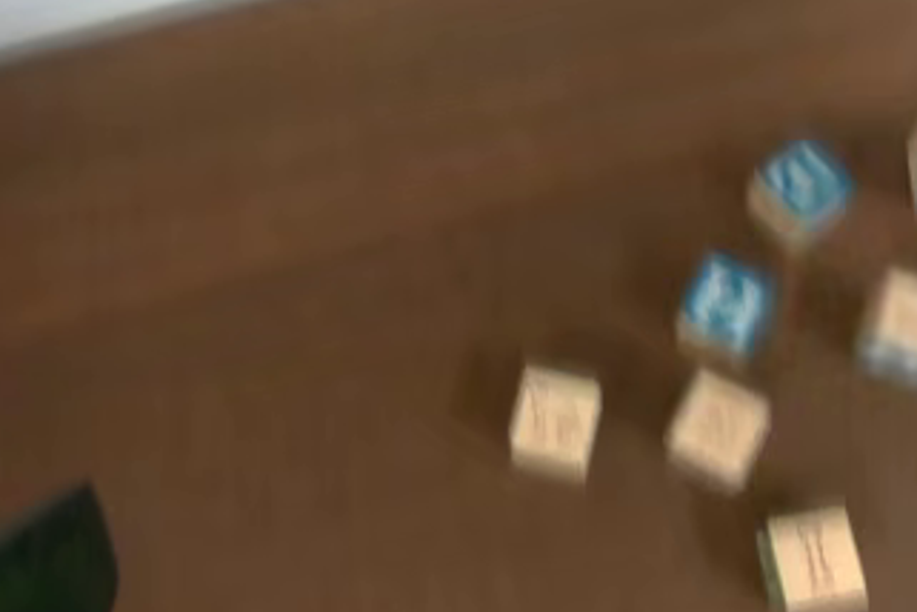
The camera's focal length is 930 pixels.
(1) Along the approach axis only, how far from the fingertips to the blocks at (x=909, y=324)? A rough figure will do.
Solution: 246 millimeters
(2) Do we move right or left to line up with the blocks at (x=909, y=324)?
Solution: Right
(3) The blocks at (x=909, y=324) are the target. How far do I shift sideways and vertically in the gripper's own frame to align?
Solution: 137 millimeters right; 139 millimeters down
